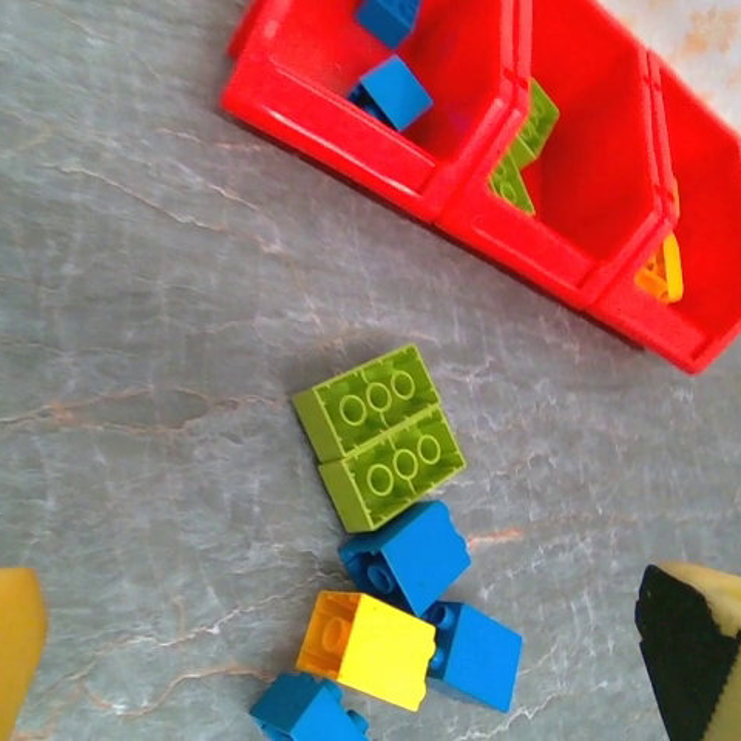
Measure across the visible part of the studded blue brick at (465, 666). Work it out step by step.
Actual size ≈ 3.4 cm
Edge pixels: (457, 696), (481, 613)
Size in pixels = sqrt((481 - 457)^2 + (696 - 613)^2) = 86 px
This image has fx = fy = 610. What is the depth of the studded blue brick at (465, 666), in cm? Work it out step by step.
Depth = focal length * actual size / size in pixels = 610 * 3.4 / 86 = 24.1 cm
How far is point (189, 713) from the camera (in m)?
0.213
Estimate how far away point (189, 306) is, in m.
0.255
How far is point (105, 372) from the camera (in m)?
0.229
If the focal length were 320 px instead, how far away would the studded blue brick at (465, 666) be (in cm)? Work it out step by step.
Depth = focal length * actual size / size in pixels = 320 * 3.4 / 86 = 12.7 cm
